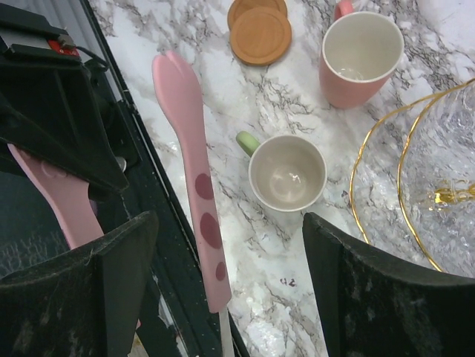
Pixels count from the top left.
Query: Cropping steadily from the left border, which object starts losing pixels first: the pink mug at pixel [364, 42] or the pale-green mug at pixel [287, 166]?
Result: the pale-green mug
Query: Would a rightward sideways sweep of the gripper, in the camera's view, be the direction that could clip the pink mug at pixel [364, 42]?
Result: yes
